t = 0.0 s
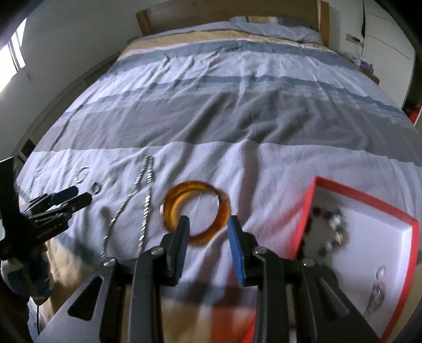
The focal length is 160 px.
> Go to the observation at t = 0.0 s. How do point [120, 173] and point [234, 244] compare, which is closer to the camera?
point [234, 244]
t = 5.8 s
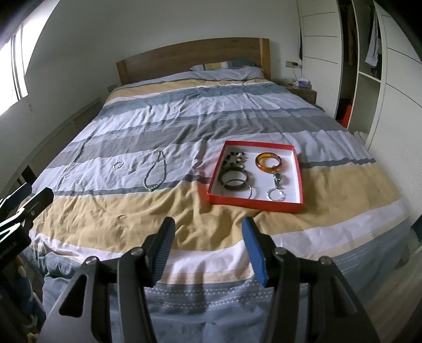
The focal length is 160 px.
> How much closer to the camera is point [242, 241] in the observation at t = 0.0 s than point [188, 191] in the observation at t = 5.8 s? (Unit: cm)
28.2 centimetres
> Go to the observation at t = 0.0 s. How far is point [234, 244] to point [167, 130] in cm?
22.7 centimetres
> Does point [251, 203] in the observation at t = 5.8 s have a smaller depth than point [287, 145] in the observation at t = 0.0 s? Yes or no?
no
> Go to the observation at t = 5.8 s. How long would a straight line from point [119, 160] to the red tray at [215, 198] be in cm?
40.1 centimetres
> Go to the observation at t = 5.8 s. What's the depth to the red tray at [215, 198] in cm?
34.0 centimetres
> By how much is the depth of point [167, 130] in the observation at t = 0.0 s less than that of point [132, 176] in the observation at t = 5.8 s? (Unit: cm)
19.0 centimetres
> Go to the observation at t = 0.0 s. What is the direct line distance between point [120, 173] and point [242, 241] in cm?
21.4 centimetres
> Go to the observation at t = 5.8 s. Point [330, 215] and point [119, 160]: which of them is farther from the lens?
point [119, 160]
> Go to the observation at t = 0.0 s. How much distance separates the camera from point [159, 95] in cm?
35.3 centimetres
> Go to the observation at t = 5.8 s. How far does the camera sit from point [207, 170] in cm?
43.9 centimetres
